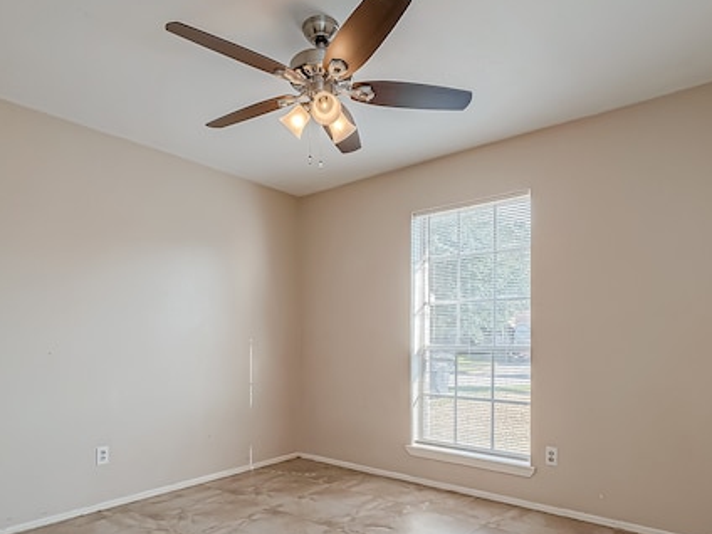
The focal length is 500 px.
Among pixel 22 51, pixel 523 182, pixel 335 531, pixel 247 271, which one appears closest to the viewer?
pixel 22 51

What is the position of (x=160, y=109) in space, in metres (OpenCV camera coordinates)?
(-1.25, -1.00, 3.10)

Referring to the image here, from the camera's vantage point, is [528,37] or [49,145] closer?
[528,37]

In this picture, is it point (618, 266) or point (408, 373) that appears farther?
point (408, 373)

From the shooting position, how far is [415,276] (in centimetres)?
422

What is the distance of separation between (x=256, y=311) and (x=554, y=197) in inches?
104

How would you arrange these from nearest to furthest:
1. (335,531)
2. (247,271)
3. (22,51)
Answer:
(22,51) → (335,531) → (247,271)

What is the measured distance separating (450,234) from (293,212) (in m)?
1.71

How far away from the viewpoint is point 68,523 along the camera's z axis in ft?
9.63

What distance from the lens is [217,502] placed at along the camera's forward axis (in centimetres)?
339

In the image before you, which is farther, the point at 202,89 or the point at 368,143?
the point at 368,143

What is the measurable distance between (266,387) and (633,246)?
313 cm

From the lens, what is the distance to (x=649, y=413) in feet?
10.1

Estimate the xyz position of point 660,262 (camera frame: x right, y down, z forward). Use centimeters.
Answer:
(179, -2, 311)

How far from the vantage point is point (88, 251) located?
10.7 ft

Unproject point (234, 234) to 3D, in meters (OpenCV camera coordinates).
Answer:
(-1.10, -0.29, 4.36)

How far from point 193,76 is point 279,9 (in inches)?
29.9

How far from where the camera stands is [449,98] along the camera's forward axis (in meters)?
2.27

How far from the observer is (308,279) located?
195 inches

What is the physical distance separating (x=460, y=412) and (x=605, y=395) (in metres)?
1.04

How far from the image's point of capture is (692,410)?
295cm

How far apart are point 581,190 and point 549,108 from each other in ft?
1.91

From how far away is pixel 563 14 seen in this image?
2.34 meters
